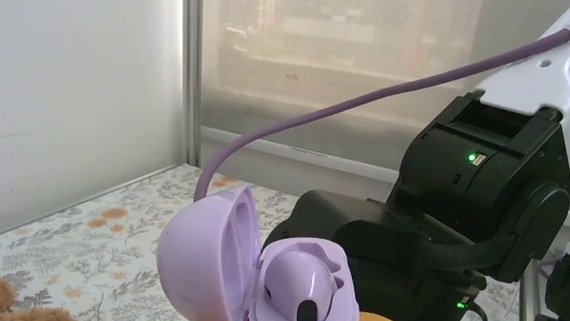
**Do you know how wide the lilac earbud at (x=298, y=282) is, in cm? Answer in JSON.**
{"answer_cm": 1.3}

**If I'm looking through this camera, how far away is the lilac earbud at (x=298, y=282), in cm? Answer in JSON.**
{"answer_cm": 7.2}

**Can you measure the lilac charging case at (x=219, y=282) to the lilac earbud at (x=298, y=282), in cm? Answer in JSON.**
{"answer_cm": 1.3}

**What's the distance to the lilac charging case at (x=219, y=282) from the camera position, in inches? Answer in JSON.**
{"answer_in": 2.7}

